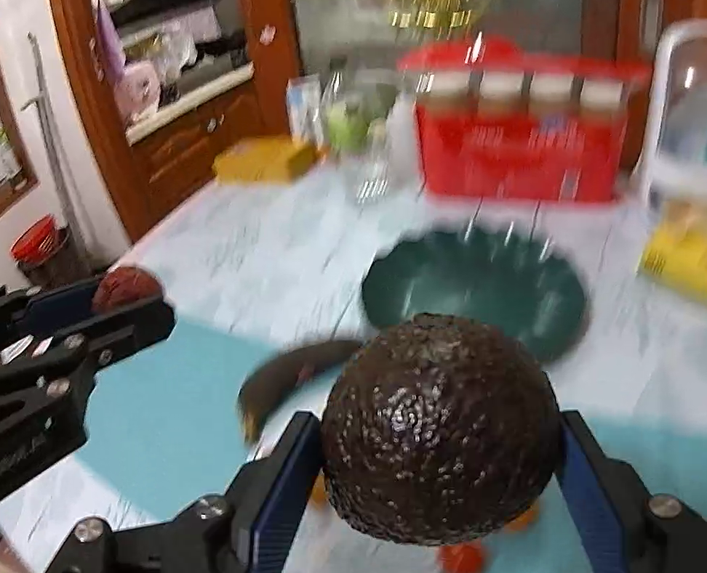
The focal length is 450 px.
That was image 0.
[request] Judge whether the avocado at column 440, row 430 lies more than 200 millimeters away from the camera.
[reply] No
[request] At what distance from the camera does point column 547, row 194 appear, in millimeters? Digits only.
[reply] 580
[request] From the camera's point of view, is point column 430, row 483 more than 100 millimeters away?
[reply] No
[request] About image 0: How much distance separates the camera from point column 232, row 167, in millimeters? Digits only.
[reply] 820
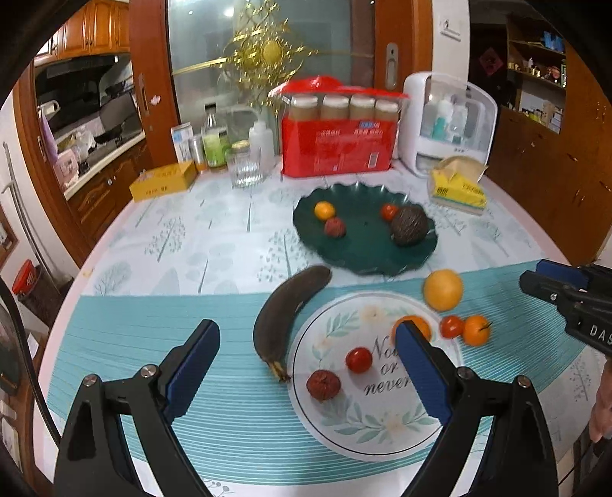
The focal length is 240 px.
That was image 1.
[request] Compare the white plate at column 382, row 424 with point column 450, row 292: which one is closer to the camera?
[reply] white plate at column 382, row 424
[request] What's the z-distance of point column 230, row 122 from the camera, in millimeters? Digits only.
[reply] 525
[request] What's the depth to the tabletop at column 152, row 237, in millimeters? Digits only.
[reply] 393
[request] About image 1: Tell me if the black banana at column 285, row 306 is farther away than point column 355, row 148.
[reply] No
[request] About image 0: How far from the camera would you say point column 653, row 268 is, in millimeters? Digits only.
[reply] 421
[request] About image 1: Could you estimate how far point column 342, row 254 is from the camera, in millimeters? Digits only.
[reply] 337
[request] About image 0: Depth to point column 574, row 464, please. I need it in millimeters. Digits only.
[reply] 87
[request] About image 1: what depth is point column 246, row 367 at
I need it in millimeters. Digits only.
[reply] 226
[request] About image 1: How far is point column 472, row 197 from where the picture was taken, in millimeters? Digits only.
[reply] 404
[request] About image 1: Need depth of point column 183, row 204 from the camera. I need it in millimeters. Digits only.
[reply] 475
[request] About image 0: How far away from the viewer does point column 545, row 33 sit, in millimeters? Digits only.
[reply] 614
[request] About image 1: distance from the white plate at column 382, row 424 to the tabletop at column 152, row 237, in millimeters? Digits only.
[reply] 477
